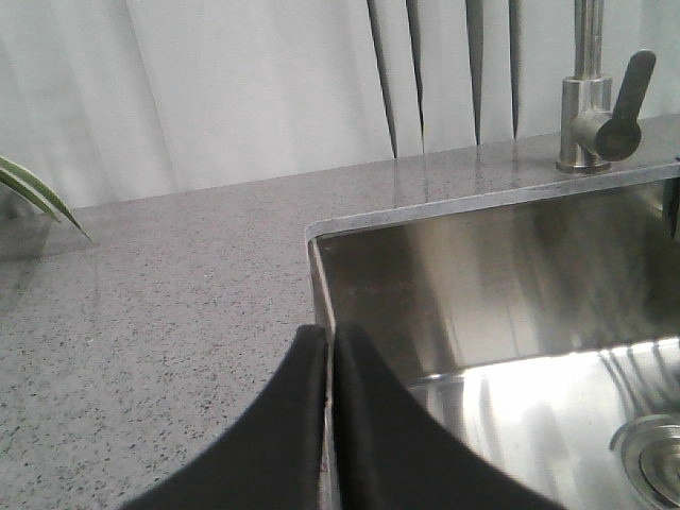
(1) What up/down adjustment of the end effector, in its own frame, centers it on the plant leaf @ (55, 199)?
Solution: 79 millimeters down
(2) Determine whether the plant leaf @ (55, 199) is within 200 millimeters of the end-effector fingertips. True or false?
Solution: false
